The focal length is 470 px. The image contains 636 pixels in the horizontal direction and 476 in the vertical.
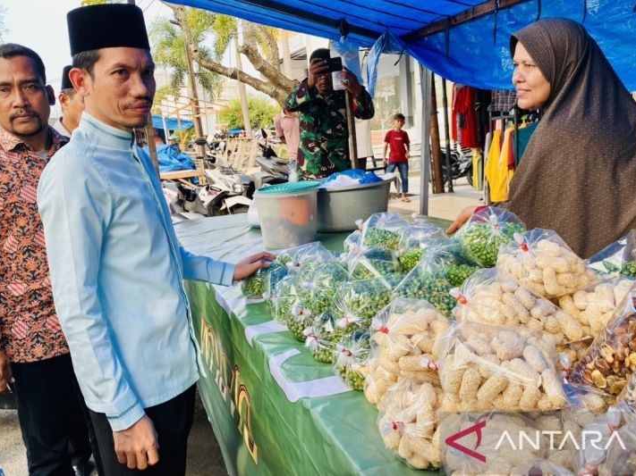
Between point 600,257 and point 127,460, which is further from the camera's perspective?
point 600,257

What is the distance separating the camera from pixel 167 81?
35.9 m

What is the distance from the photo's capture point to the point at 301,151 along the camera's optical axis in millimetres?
3742

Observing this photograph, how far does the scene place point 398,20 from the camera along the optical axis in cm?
381

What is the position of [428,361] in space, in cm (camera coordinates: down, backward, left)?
(26, -98, -23)

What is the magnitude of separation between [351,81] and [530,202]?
1963 mm

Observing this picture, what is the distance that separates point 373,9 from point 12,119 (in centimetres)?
262

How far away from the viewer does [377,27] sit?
13.0 feet

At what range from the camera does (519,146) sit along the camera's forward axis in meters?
5.54

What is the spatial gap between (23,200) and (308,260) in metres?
1.08

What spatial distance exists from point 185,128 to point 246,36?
54.7ft

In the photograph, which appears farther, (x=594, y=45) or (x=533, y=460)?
(x=594, y=45)

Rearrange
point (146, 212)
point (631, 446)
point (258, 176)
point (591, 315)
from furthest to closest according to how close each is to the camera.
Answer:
point (258, 176), point (146, 212), point (591, 315), point (631, 446)

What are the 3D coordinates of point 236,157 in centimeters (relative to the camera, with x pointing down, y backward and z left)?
(-292, -1722, 295)

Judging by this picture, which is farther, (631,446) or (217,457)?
(217,457)

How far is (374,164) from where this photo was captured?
11015 millimetres

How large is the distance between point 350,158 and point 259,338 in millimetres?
2483

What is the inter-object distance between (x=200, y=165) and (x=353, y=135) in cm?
934

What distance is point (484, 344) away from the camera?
891mm

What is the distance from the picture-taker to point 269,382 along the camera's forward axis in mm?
1455

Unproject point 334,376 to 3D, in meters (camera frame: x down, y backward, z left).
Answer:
(0.38, -1.29, -0.04)

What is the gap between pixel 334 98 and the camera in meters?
3.61

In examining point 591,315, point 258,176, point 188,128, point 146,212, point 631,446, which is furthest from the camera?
point 188,128
